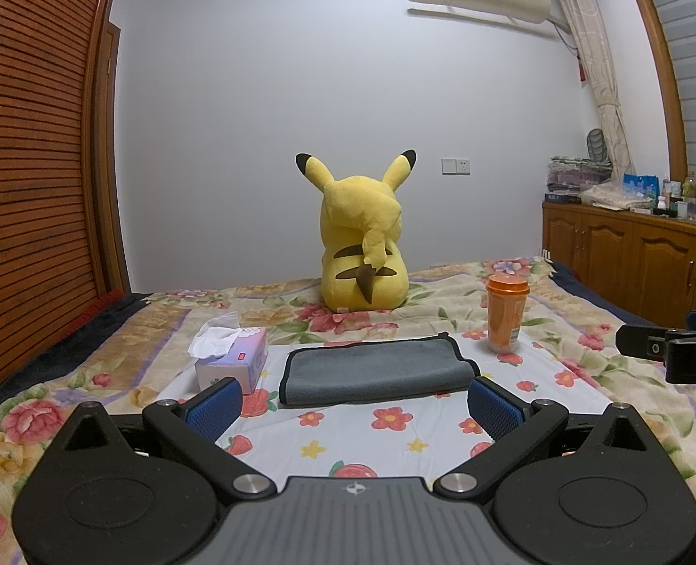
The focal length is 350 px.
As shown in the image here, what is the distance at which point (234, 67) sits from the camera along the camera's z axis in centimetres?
160.9

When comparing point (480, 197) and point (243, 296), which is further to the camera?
point (480, 197)

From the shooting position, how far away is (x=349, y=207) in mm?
843

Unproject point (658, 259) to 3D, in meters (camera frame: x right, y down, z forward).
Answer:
(1.287, -0.115, 1.027)

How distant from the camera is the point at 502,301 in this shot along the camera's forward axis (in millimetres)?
569

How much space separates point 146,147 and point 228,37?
0.790 m

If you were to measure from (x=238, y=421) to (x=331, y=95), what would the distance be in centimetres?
174.6

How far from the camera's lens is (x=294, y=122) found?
1.728 meters

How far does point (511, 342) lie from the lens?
1.926 feet

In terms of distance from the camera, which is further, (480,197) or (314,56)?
(480,197)

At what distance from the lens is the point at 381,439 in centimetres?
39.8

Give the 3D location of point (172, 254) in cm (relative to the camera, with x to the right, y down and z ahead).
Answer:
(-101.4, -17.2, 184.6)

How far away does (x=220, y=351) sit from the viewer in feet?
1.704

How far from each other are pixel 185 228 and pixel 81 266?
3.566 feet

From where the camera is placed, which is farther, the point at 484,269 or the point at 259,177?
the point at 259,177

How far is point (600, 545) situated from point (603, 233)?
183.2cm

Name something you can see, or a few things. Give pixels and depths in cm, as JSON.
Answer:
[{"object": "single flowered bedspread", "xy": [392, 440], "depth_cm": 39.4}]

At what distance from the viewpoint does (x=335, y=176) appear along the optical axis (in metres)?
1.821
